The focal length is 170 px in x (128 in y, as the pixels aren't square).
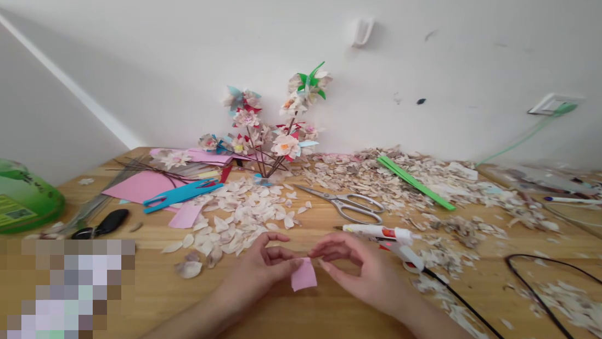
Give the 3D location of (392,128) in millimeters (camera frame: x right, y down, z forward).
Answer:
(294, -179, 577)

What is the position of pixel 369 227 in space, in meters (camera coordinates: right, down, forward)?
(0.108, 0.123, 0.295)

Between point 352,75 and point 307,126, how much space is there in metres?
0.203

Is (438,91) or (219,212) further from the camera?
(438,91)

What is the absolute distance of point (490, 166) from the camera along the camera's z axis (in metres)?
0.642

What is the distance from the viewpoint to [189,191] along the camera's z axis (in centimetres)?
36.9

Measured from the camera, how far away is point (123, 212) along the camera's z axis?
325 mm

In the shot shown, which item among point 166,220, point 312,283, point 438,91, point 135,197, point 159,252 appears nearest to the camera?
point 312,283

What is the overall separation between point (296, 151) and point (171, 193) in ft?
0.964

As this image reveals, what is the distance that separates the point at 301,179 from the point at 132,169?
0.470m

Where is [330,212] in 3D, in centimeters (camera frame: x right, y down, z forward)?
(6.3, 12.4, 39.6)

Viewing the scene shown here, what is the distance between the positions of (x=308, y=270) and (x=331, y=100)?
0.502 m

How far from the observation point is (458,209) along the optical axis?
0.454 meters

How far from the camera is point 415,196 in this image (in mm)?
474

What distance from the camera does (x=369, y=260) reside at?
0.696 feet

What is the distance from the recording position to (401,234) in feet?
0.871

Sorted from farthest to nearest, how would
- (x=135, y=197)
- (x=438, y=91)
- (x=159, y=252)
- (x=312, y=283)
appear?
(x=438, y=91), (x=135, y=197), (x=159, y=252), (x=312, y=283)

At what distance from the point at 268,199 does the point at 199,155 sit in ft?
0.965

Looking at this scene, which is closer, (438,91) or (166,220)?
(166,220)

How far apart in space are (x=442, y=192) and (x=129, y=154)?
3.091 feet

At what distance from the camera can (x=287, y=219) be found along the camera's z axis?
359mm

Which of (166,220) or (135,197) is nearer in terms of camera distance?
(166,220)

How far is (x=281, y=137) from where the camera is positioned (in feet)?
1.324
